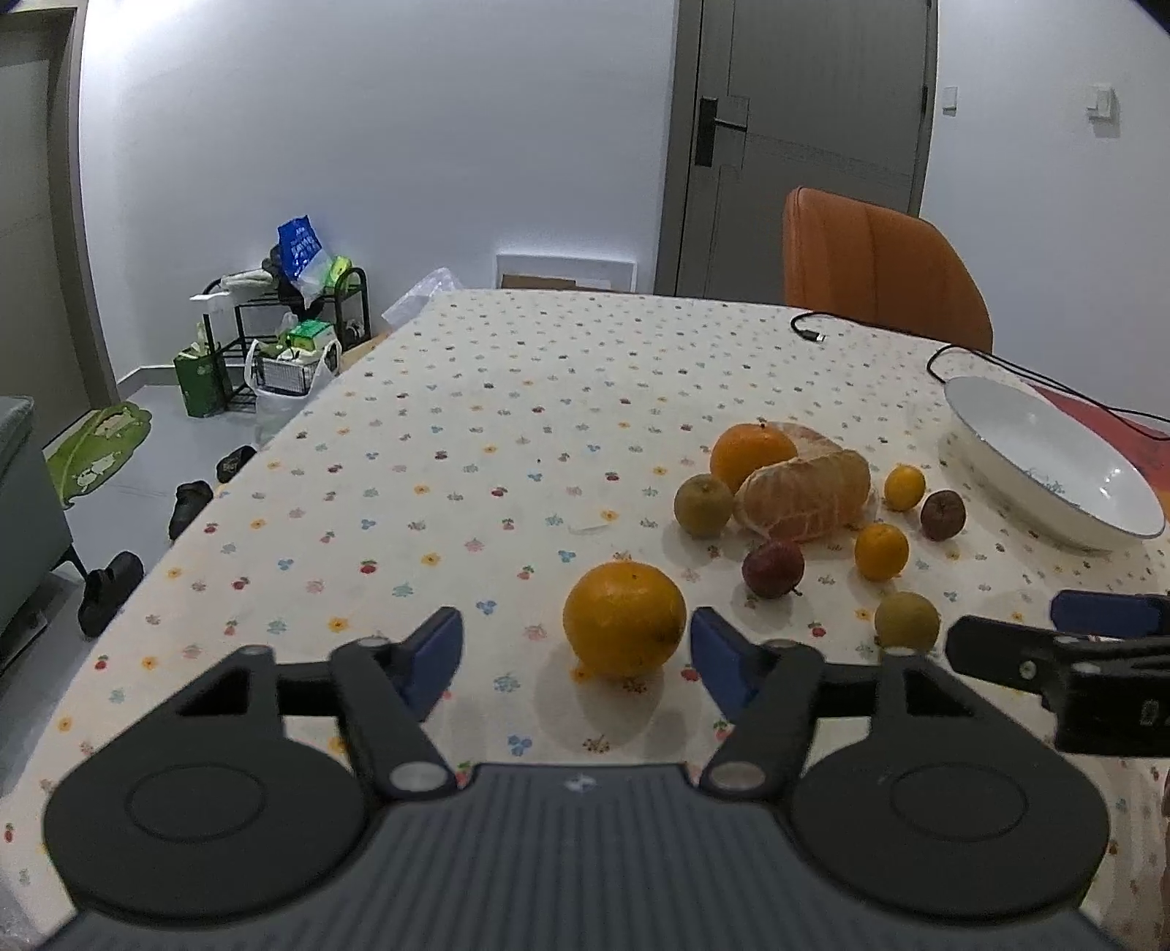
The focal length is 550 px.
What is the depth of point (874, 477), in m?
0.29
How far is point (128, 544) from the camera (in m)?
1.21
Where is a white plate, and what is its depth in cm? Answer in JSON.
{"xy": [1046, 447], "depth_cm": 32.8}
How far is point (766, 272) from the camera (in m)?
1.64
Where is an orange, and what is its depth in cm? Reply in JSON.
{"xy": [623, 615], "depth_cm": 15.8}
